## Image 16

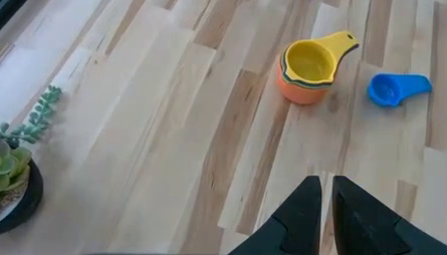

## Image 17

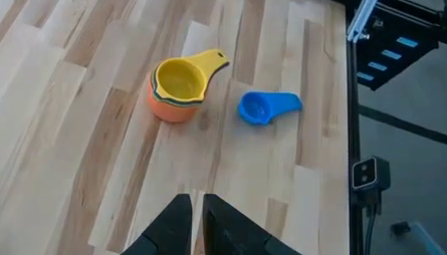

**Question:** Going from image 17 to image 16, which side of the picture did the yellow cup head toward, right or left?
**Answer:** right

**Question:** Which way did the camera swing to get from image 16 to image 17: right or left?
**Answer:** right

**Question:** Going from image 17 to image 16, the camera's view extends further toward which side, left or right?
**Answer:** left

